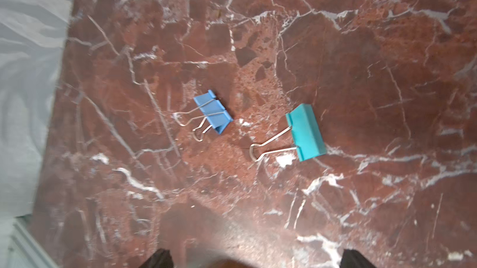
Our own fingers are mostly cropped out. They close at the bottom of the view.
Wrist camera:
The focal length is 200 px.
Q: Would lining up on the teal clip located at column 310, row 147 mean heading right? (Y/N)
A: Y
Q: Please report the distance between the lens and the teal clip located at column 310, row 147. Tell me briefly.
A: Around 19.5 cm.
